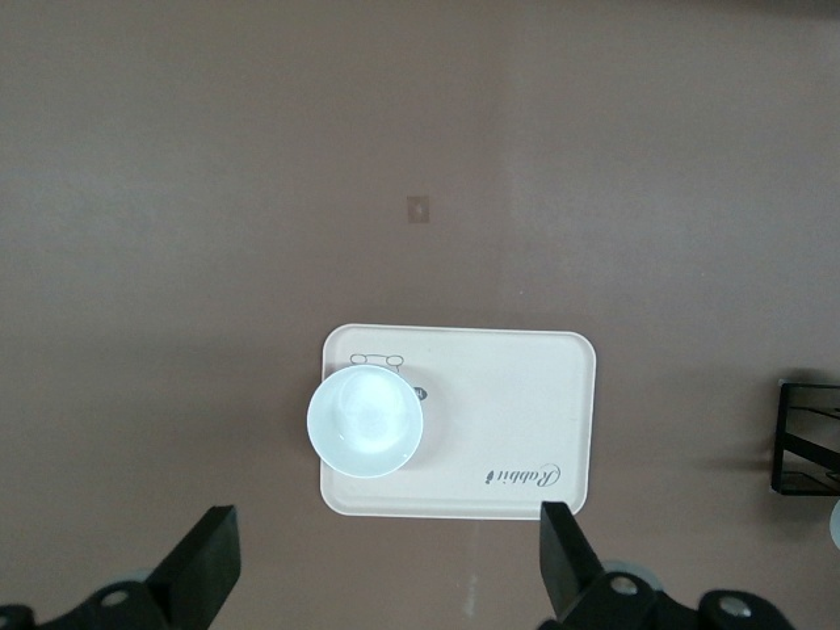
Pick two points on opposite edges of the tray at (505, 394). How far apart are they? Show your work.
Physical span ≈ 22.1 cm
Edges: (454, 518), (460, 329)
Span in the image = √((460 - 454)² + (518 - 329)²) = 189 px
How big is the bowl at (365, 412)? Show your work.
Physical span ≈ 11.9 cm
Edges: (307, 421), (421, 421)
Span in the image = 421 - 307 = 114 px
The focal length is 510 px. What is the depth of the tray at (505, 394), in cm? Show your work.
Distance = focal length × physical span / span in the image = 510 × 22.1 / 189 = 59.6 cm
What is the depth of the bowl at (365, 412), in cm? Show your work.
Distance = focal length × physical span / span in the image = 510 × 11.9 / 114 = 53.2 cm
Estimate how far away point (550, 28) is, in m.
0.549
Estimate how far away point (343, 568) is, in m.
0.596
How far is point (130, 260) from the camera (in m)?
0.562
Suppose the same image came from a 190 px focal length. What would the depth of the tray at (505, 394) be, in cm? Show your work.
Distance = focal length × physical span / span in the image = 190 × 22.1 / 189 = 22.2 cm
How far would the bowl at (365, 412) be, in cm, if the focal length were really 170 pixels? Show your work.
Distance = focal length × physical span / span in the image = 170 × 11.9 / 114 = 17.7 cm
